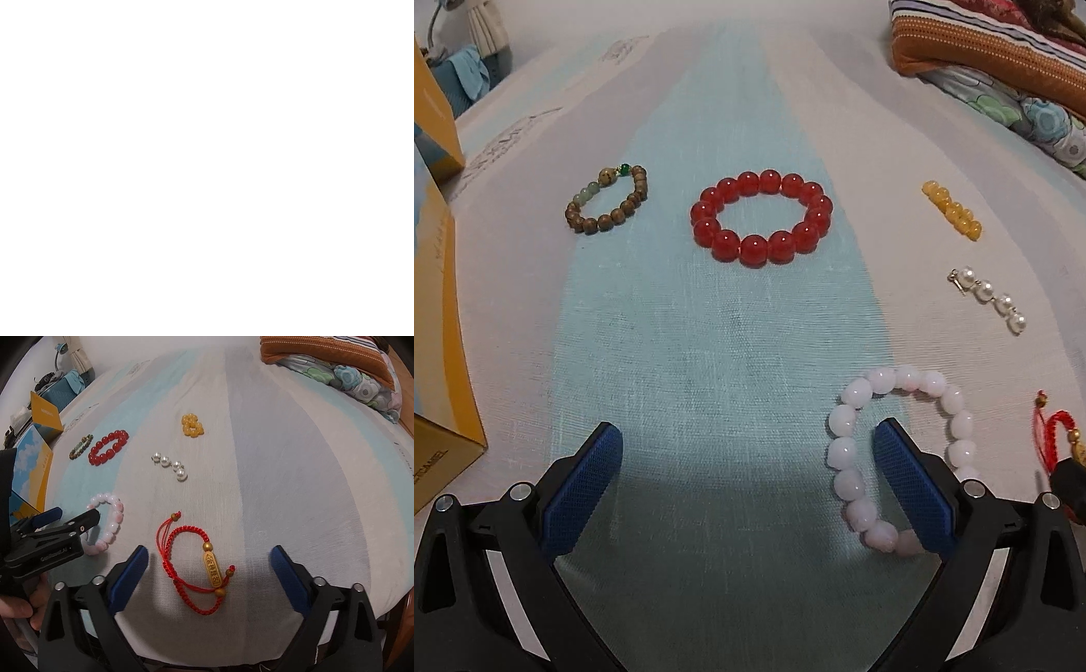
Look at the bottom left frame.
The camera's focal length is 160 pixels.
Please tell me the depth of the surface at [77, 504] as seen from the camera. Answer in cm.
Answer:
about 16.1cm
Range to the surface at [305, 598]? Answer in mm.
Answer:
about 59mm
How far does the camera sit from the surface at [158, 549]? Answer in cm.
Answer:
about 12.8cm
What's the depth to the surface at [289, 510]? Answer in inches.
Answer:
about 5.4in
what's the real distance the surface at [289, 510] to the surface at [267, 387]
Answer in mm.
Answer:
about 338mm
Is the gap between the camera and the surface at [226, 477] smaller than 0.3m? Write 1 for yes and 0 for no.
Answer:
1
